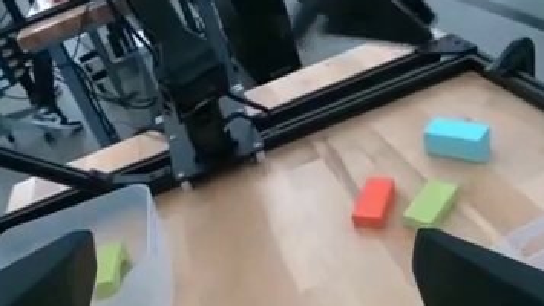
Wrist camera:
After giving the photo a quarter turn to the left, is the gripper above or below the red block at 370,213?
below
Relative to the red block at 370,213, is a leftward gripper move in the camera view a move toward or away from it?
away from
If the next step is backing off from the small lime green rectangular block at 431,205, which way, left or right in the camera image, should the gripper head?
left
